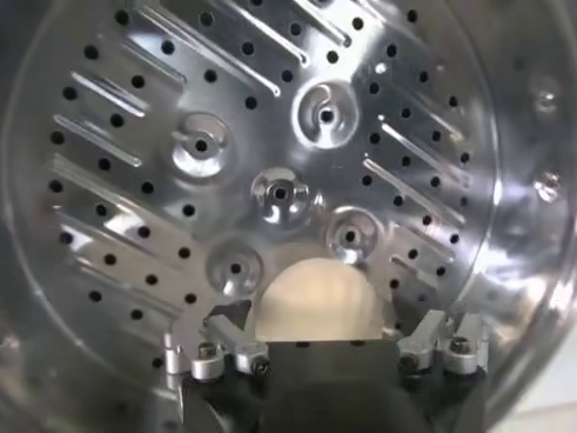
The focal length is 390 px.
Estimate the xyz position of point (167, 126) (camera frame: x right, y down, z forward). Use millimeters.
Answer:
(-63, -47, 208)

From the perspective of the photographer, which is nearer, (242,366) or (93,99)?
(242,366)

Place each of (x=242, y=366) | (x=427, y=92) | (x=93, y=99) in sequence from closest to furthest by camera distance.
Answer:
(x=242, y=366) < (x=93, y=99) < (x=427, y=92)

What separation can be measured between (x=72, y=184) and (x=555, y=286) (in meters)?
0.254

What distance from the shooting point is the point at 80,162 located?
0.676ft

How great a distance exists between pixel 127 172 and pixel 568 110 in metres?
0.224

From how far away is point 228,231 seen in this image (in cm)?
22.4

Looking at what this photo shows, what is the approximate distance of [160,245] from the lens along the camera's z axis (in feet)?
0.721

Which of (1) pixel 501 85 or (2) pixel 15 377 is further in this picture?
(1) pixel 501 85

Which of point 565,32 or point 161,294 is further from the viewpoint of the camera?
point 161,294

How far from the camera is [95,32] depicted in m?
0.195

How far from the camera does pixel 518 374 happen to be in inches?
7.37

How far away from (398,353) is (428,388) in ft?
0.070

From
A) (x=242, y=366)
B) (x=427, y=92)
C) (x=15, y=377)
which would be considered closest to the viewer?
(x=242, y=366)

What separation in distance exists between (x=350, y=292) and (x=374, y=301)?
0.054 ft

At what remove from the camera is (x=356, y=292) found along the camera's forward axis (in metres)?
0.249

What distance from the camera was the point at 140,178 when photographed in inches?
8.33

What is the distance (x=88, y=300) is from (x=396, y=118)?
0.201 metres

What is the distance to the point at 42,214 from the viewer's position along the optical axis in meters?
0.207

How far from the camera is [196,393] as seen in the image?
0.453 ft

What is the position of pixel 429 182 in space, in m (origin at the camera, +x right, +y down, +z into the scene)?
(0.088, -0.021, 0.236)

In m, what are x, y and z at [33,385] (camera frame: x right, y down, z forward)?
(-0.117, 0.077, 0.185)

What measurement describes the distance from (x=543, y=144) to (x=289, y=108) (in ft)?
0.456
